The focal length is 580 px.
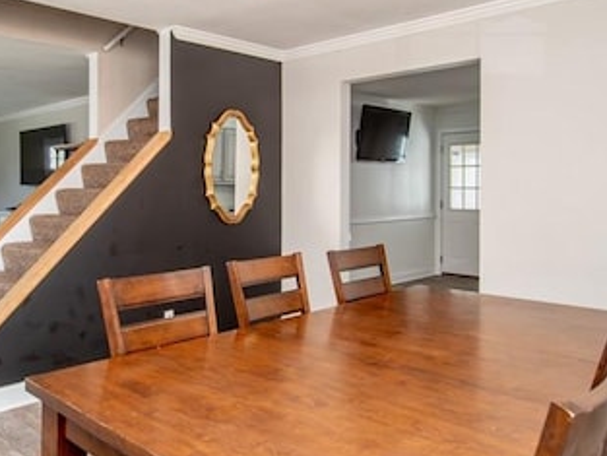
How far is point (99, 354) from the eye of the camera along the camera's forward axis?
364 centimetres

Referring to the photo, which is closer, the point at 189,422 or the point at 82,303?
the point at 189,422

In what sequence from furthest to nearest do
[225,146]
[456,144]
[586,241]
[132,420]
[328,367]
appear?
1. [456,144]
2. [225,146]
3. [586,241]
4. [328,367]
5. [132,420]

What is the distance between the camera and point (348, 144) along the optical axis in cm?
440

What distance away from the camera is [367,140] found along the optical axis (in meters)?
6.74

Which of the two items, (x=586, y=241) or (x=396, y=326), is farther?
(x=586, y=241)

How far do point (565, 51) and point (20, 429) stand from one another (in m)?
3.53

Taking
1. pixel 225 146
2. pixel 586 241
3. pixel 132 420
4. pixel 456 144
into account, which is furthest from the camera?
pixel 456 144

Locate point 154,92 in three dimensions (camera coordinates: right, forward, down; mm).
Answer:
(-1317, 4852, -1195)

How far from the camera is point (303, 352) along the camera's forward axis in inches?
68.4

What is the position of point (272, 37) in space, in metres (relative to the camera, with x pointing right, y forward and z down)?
(-0.24, 4.13, -1.39)

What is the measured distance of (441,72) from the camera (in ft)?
18.8

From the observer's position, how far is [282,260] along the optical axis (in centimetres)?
224

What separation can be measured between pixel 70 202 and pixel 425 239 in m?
5.03

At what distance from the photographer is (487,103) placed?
12.0 feet

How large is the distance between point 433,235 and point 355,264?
565cm

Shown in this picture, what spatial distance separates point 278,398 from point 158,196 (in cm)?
269

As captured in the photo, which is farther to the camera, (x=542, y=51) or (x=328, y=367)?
(x=542, y=51)

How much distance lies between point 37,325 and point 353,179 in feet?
13.9

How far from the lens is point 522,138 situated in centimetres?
355

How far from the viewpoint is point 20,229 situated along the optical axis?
4.10 m

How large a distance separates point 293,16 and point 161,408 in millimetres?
2926

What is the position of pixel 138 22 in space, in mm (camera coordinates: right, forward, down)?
(-1080, 3560, -1349)
